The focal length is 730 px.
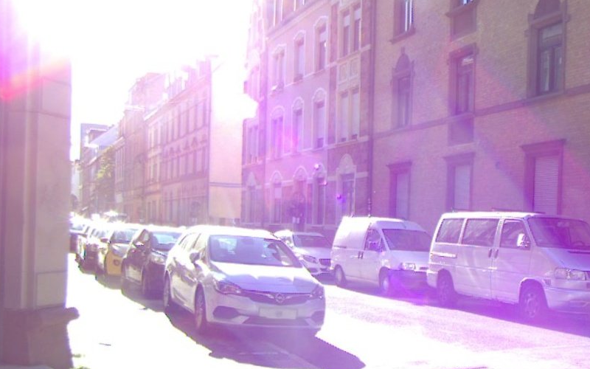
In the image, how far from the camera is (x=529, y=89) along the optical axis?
19.3 metres

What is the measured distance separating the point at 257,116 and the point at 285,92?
426 cm

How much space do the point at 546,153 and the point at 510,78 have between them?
2510 mm

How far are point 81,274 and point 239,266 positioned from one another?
11.1 meters

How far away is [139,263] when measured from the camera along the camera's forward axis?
15.3m

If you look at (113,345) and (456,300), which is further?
(456,300)

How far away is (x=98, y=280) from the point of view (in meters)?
18.2

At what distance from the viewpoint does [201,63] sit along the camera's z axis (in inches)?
2178

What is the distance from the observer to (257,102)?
41488 mm

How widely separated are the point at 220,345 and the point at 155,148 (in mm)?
64631

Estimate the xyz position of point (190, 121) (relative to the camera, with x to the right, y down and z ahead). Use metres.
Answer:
(-8.02, -4.67, 57.87)

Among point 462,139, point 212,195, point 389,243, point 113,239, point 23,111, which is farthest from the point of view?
point 212,195

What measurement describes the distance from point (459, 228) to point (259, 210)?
2671cm

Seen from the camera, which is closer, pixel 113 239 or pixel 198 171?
pixel 113 239

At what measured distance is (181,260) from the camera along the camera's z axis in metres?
11.5

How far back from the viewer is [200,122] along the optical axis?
2154 inches

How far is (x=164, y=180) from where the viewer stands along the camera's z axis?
6716cm

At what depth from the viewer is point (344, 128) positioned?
30046mm

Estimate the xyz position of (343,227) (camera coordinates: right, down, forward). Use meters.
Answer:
(1.34, 1.13, 19.74)

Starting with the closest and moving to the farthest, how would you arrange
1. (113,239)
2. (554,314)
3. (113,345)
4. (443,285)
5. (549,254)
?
(113,345) < (549,254) < (554,314) < (443,285) < (113,239)

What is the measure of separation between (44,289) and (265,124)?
33.8 metres

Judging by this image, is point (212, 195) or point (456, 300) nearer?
point (456, 300)

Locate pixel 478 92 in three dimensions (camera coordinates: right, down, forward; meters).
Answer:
(5.45, -2.62, 21.33)
